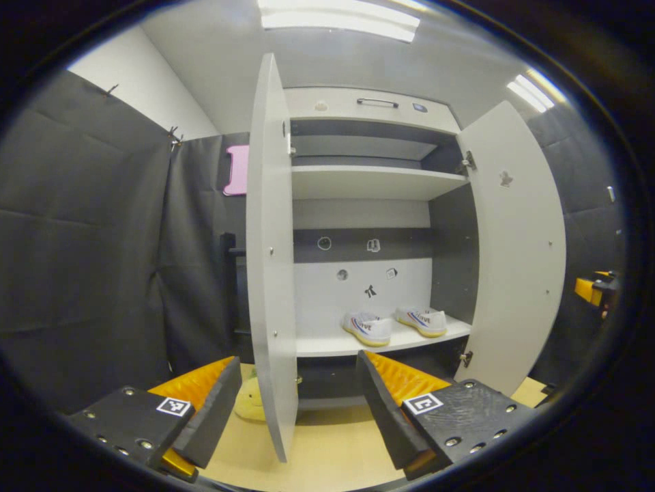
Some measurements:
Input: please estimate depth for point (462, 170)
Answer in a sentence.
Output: The camera is 530mm from point (462, 170).
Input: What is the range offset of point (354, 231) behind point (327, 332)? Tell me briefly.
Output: Approximately 135mm.
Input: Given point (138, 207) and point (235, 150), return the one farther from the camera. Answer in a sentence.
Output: My answer is point (235, 150).
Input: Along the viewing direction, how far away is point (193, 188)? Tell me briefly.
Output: Looks like 926mm.
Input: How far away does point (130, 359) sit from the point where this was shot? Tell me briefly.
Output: 481mm.
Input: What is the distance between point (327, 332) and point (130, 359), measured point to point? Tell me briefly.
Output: Somewhere around 815mm.
